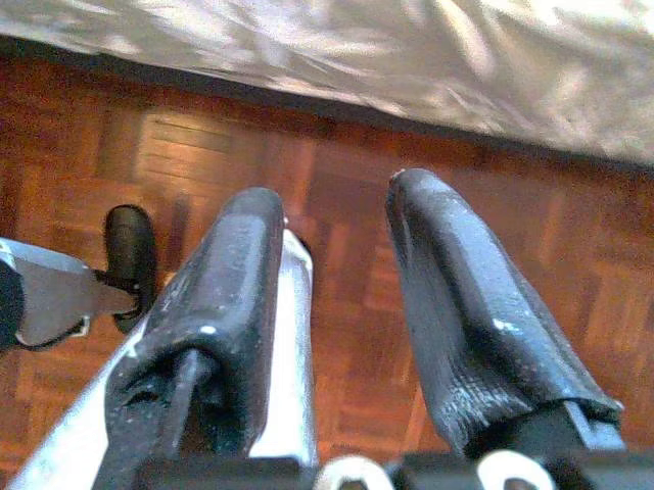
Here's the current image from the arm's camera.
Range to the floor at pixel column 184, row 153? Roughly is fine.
64 cm
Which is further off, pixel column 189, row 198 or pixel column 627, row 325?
pixel column 627, row 325
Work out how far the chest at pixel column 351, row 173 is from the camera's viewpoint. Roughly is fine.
not visible
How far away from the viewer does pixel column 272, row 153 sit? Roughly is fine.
65 cm
